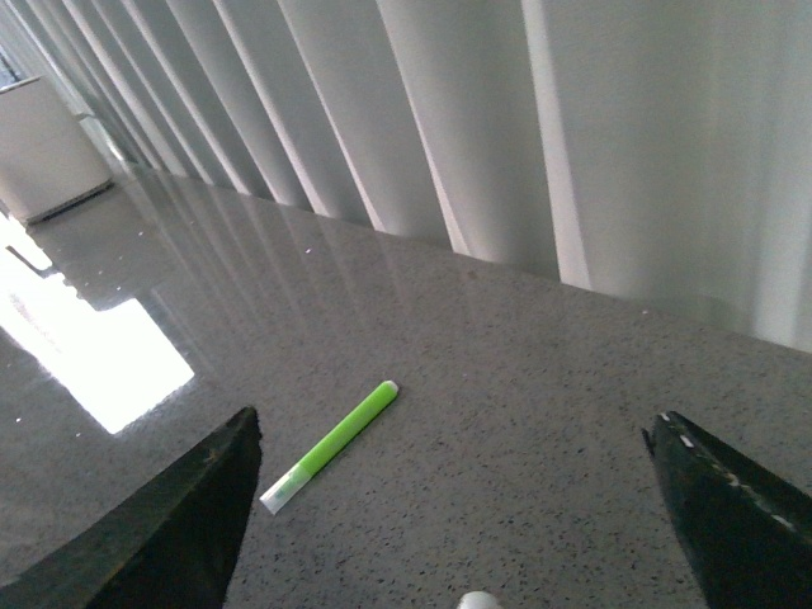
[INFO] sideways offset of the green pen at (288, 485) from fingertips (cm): left by 9
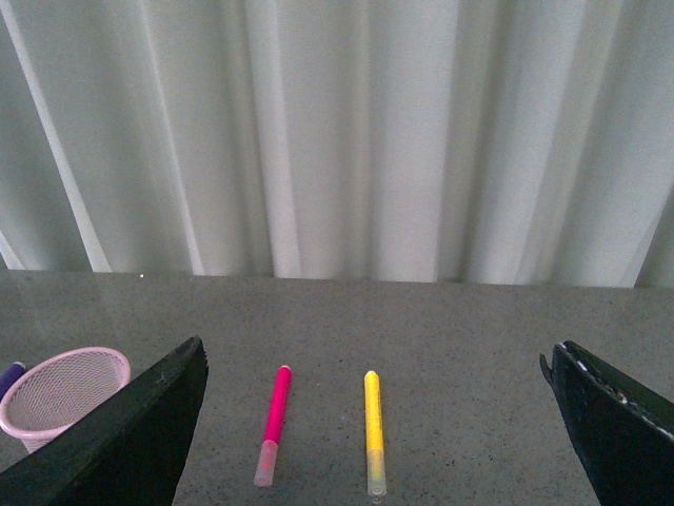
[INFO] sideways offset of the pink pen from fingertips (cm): left by 7
